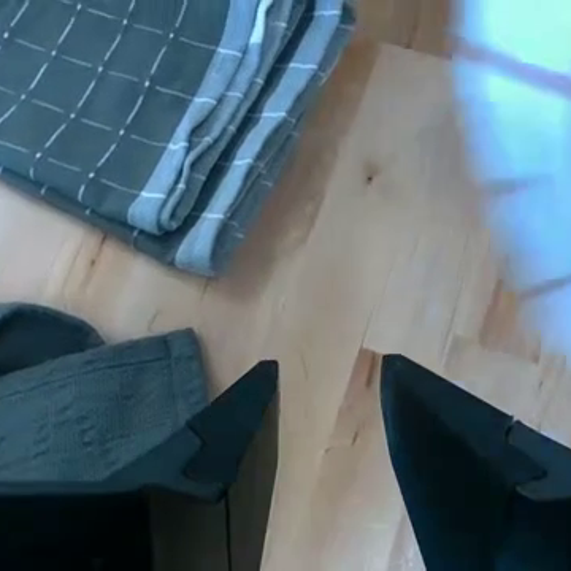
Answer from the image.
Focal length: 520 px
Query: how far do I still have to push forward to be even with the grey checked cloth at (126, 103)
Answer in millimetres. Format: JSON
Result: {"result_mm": 220}
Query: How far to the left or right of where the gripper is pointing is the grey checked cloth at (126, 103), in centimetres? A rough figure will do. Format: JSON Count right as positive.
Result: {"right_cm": -11}
